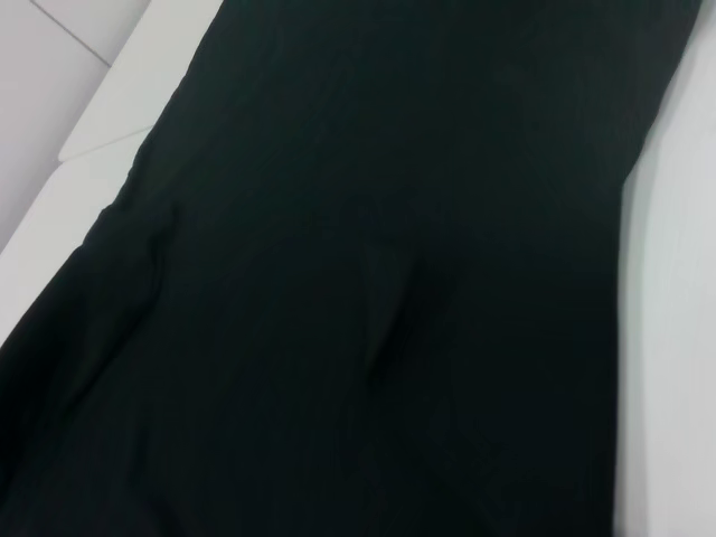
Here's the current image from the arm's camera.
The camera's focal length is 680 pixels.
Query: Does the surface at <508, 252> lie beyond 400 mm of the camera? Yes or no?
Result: no
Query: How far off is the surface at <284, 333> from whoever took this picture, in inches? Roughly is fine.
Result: 15 in
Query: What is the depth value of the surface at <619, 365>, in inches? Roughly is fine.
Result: 10 in
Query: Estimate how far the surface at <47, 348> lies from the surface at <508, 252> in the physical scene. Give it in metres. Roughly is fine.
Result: 0.38 m
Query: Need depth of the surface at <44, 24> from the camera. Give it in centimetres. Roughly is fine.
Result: 90 cm
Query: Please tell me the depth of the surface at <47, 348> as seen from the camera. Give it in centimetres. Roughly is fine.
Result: 52 cm
